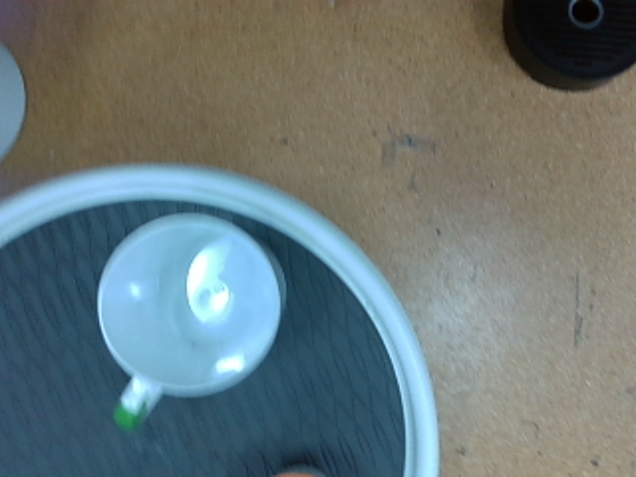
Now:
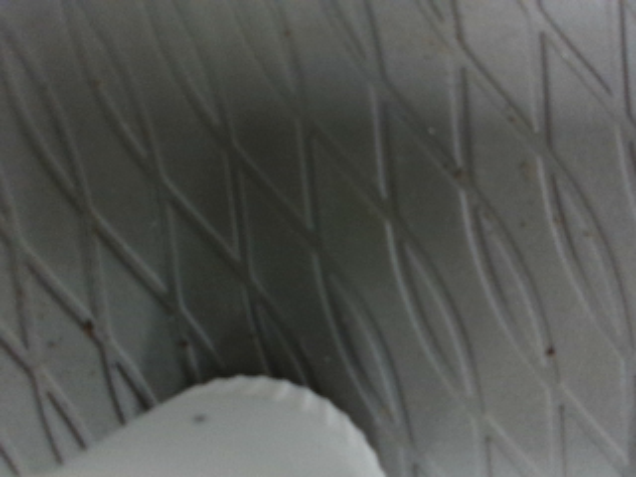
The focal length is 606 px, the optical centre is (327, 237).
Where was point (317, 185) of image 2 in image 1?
[319, 425]
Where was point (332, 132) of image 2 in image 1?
[323, 412]
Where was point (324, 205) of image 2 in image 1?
[321, 430]
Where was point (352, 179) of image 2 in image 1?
[328, 424]
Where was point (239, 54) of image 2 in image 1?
[302, 394]
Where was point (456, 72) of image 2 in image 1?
[352, 399]
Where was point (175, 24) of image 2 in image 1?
[287, 387]
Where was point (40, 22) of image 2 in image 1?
[257, 387]
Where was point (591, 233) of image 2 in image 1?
[384, 438]
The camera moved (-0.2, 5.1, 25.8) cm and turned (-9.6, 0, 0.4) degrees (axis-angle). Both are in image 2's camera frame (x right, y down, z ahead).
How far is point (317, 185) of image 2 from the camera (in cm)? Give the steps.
Same point in image 1: (319, 425)
Lens distortion: small
Corrected for the turn = (319, 425) rotated by (9.6, 0, -0.4) degrees = (320, 318)
Shift in y = 318 − 185 = 133 px
Pixels from centre = 318 − 237 = 81 px
Depth = (focal length × move down − pixels from centre × move ahead) ÷ shift = (606 × 5.1 − 81 × 25.8) ÷ 133 = (3090.6 − 2089.8) ÷ 133 = 1000.8 ÷ 133 = 7.5 cm
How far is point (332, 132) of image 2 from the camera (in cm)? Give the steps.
Same point in image 1: (323, 412)
Lens distortion: small
Corrected for the turn = (323, 412) rotated by (9.6, 0, -0.4) degrees = (324, 306)
Shift in y = 306 − 132 = 174 px
Pixels from centre = 306 − 237 = 69 px
Depth = (focal length × move down − pixels from centre × move ahead) ÷ shift = (606 × 5.1 − 69 × 25.8) ÷ 174 = (3090.6 − 1780.2) ÷ 174 = 1310.4 ÷ 174 = 7.5 cm
